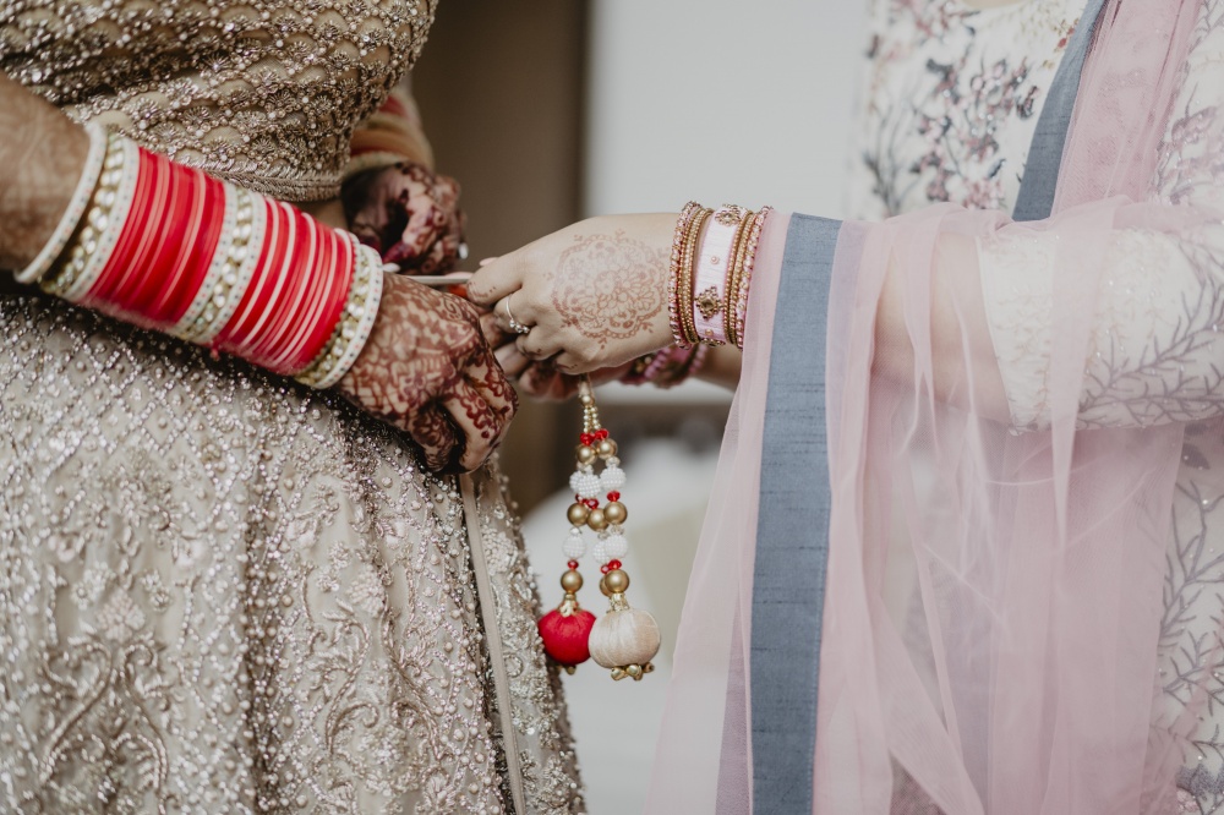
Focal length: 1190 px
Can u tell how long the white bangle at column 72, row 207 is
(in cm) 6.4 centimeters.
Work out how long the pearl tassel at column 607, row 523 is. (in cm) 15.4 centimeters.
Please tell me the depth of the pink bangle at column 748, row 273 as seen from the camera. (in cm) 56.3 centimeters.
